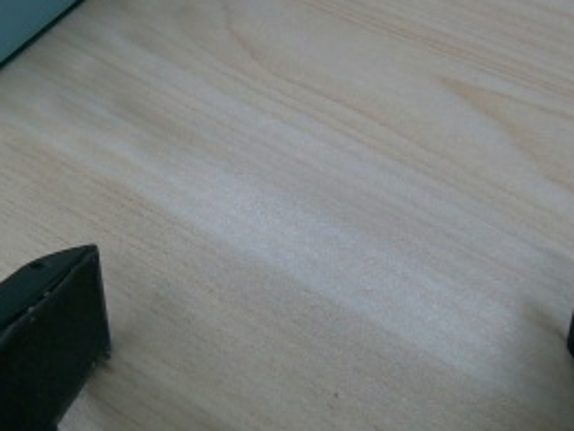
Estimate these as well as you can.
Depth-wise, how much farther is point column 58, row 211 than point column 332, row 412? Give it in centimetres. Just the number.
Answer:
3.0
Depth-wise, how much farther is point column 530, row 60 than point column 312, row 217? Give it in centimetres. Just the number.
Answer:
2.4
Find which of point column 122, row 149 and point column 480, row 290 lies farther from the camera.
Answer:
point column 122, row 149
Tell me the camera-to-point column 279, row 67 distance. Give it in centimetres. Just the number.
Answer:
16.5
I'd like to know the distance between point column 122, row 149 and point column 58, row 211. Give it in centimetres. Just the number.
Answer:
2.7
